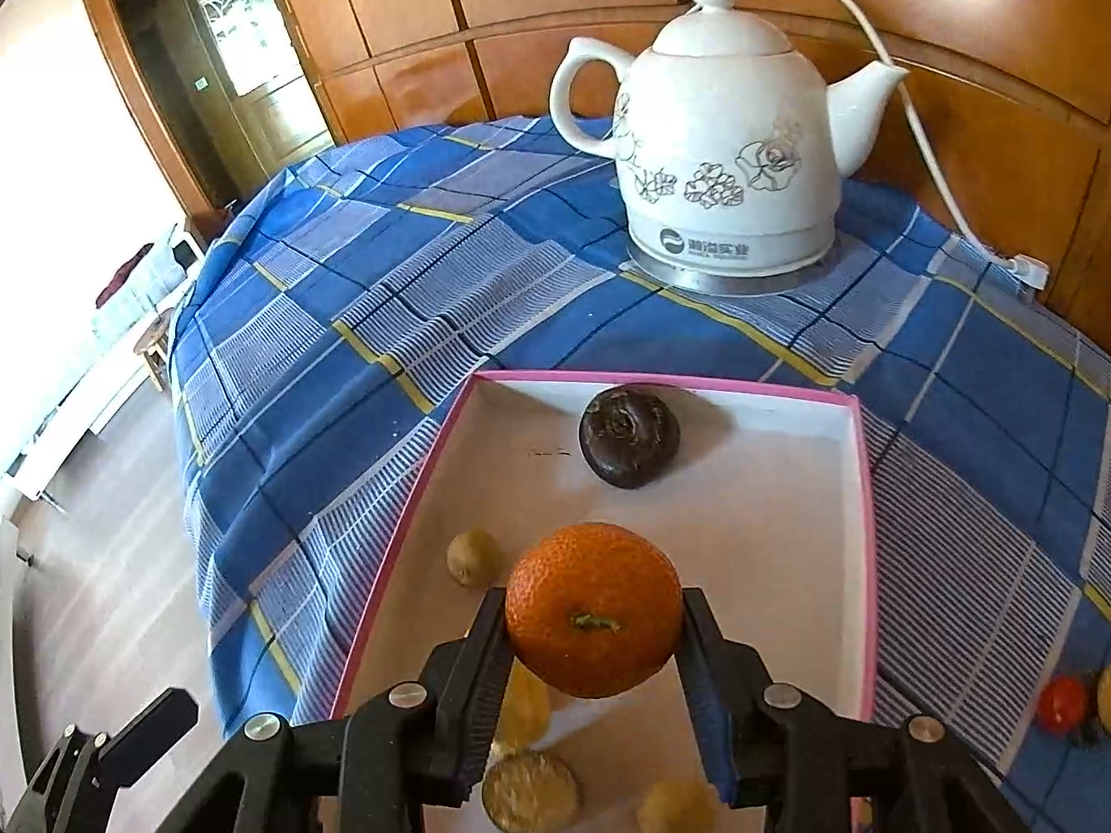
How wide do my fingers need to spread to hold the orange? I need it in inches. 1.5
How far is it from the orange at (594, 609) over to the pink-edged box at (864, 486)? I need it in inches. 5.1
